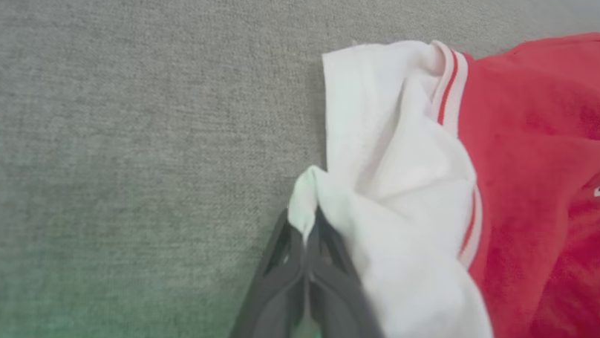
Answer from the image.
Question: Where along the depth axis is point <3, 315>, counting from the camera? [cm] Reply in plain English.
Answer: Around 7 cm.

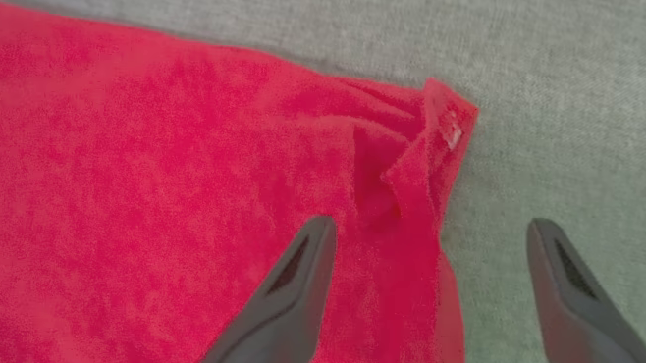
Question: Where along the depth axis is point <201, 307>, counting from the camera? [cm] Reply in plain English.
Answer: Around 15 cm.

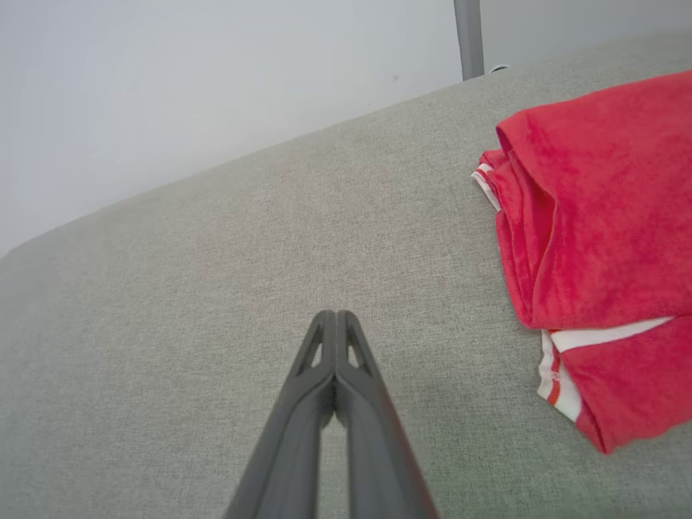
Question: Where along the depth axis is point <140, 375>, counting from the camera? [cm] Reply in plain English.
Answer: Around 25 cm.

